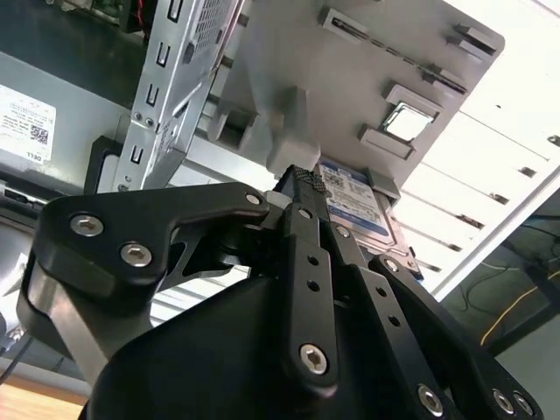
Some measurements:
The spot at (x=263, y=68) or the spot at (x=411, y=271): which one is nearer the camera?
It's the spot at (x=411, y=271).
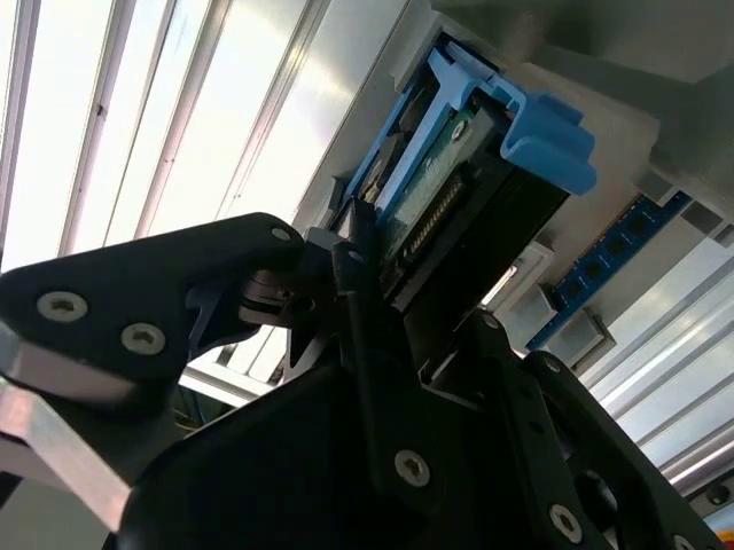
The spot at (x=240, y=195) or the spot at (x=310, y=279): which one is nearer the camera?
It's the spot at (x=310, y=279).
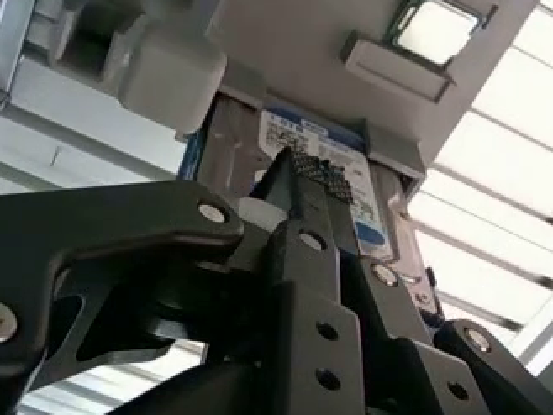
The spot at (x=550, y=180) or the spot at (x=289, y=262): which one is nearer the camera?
It's the spot at (x=289, y=262).
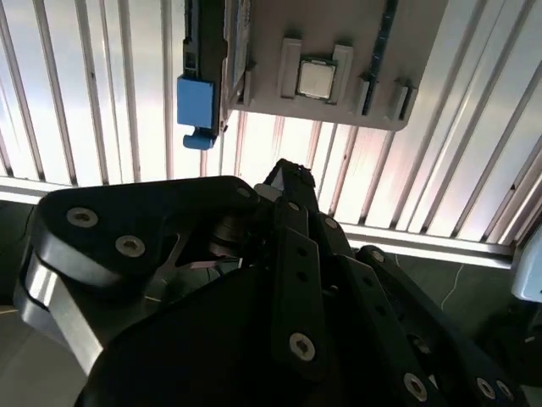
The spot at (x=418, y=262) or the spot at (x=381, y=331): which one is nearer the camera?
It's the spot at (x=381, y=331).
